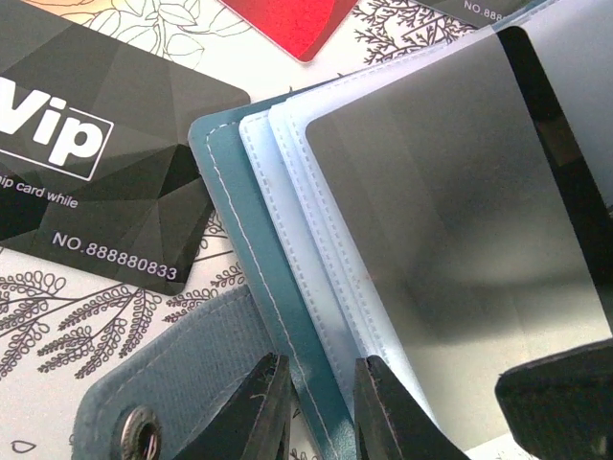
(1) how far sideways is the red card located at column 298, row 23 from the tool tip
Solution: 0.3 inches left
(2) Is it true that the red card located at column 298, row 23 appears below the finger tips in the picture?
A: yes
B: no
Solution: B
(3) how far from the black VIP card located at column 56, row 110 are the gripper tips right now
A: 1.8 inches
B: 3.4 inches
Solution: B
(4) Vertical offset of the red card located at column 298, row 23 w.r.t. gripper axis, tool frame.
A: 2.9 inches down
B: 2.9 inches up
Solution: B
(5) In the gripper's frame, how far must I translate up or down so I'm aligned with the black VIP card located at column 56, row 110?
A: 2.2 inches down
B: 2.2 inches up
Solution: B
